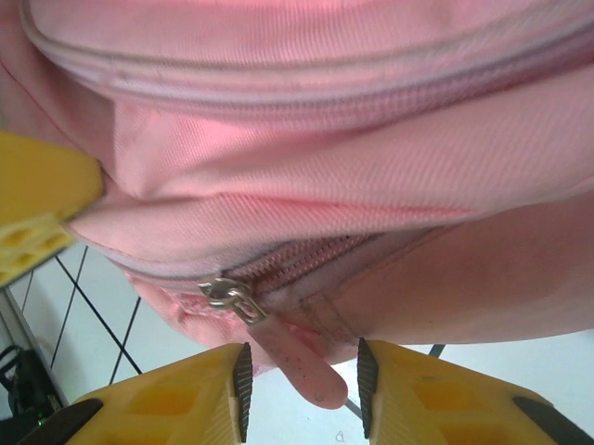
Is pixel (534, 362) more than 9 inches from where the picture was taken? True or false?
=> false
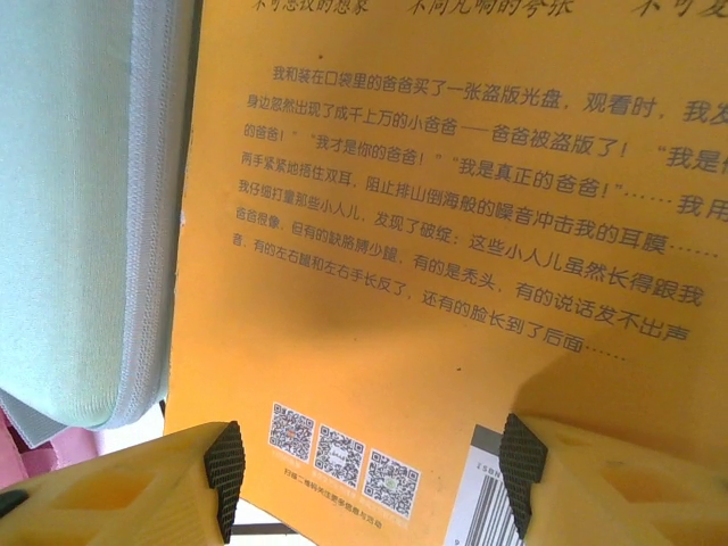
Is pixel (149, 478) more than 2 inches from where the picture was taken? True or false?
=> true
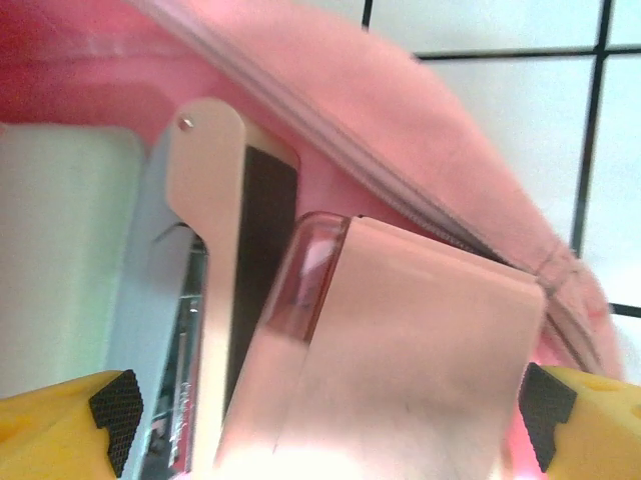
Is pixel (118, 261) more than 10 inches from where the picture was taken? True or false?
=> false
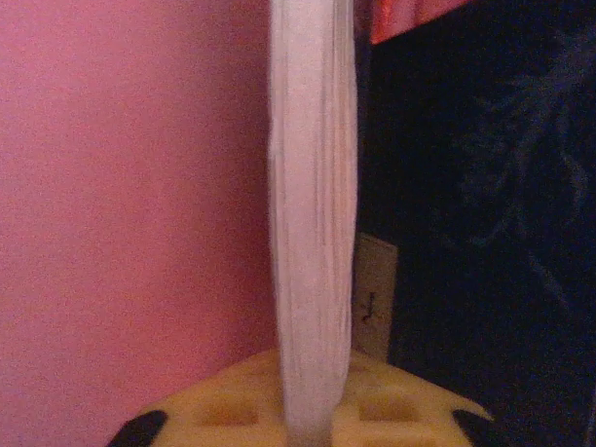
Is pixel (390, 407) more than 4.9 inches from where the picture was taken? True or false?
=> false
